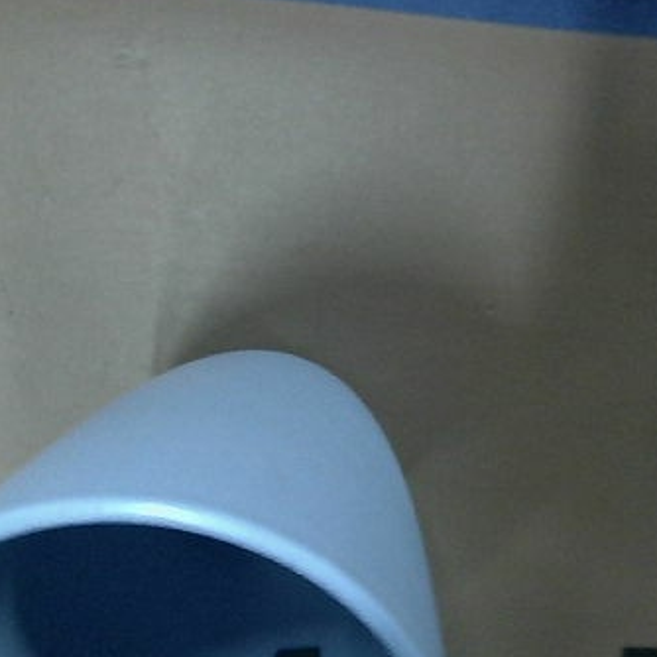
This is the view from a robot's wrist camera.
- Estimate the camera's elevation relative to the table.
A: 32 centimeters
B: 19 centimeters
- B
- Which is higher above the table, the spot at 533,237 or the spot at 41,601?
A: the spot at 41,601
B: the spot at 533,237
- A
